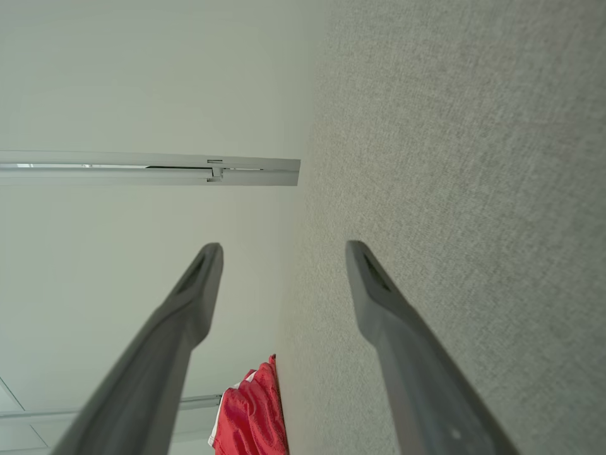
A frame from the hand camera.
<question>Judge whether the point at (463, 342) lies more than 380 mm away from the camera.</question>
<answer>no</answer>
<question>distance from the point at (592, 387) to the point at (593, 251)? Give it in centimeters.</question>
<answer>4.5</answer>
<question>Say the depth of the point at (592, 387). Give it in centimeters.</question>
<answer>10.7</answer>
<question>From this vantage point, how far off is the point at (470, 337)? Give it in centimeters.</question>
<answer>15.0</answer>
